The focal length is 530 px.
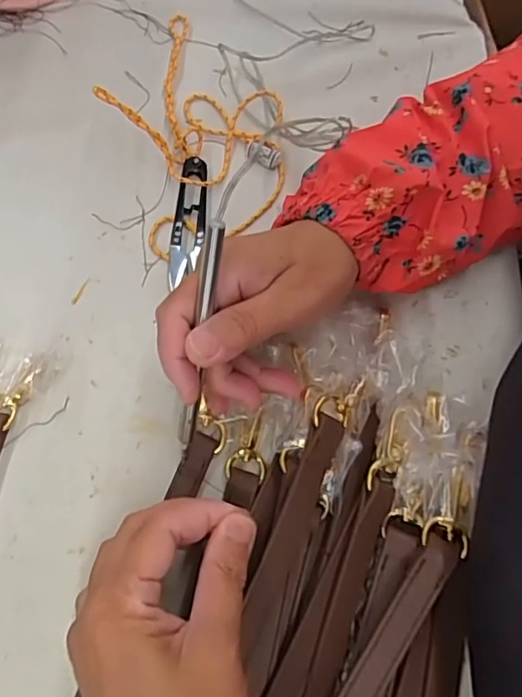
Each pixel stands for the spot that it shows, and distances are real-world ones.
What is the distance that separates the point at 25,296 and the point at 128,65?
202mm

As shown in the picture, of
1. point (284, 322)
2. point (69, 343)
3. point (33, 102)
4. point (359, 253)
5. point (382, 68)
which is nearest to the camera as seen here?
point (284, 322)

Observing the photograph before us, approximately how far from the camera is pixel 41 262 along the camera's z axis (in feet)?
1.104

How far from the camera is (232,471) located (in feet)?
1.016

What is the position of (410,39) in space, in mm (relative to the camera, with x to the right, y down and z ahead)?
(119, -251, 415)

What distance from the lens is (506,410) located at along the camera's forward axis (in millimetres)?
290

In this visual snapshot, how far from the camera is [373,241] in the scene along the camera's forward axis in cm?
29.4

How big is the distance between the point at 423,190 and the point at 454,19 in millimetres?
238

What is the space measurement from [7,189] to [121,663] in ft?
0.949

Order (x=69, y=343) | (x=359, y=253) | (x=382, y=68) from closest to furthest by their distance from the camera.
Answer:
(x=359, y=253), (x=69, y=343), (x=382, y=68)

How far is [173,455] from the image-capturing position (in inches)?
12.38

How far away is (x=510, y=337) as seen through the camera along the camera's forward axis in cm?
35.1

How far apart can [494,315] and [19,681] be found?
1.082ft

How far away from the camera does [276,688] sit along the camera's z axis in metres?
0.280

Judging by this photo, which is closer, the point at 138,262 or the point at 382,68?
the point at 138,262

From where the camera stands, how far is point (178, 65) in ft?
1.252

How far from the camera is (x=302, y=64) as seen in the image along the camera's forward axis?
0.391 m

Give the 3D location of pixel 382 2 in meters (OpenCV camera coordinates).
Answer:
(0.100, -0.288, 0.418)

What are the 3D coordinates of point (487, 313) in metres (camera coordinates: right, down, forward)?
(0.137, -0.027, 0.356)

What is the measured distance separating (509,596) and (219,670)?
0.122 m

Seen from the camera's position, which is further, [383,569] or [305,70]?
[305,70]

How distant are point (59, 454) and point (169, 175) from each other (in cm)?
19.5

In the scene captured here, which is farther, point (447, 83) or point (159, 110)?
point (159, 110)
